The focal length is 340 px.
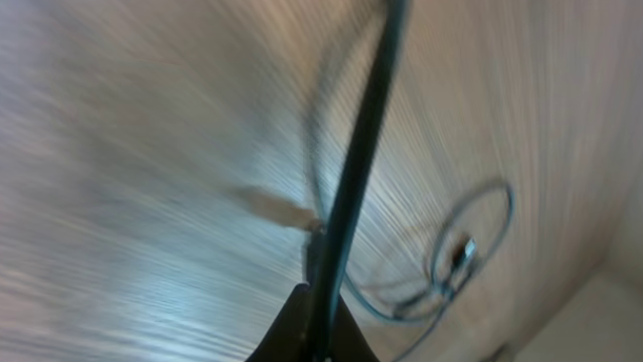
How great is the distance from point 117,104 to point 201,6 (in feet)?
0.139

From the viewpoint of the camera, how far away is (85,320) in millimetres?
146

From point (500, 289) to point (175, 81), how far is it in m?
0.518

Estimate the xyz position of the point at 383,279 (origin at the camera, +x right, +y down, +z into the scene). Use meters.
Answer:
(0.049, 0.078, 0.272)

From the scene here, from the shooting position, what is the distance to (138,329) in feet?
0.541

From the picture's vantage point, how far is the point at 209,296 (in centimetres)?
17.9

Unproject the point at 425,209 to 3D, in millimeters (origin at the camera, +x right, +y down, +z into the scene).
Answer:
(77, 21, 252)

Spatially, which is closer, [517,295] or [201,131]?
[201,131]

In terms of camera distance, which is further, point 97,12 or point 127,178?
point 127,178

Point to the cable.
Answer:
(378,313)

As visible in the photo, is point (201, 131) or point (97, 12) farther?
point (201, 131)

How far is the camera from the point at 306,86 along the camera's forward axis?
0.479ft

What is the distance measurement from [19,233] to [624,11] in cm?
39.9

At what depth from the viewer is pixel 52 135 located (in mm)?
106

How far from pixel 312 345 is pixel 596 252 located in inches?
37.22

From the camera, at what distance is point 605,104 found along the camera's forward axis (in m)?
0.342

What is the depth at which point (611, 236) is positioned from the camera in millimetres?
770

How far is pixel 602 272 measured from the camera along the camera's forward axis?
36.51 inches
